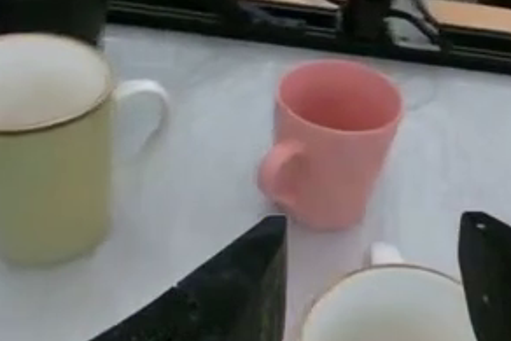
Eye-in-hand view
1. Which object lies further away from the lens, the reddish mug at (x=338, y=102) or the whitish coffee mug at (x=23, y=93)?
the reddish mug
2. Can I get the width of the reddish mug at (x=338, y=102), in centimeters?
around 7.5 centimeters
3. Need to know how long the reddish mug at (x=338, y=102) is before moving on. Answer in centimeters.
around 11.7 centimeters
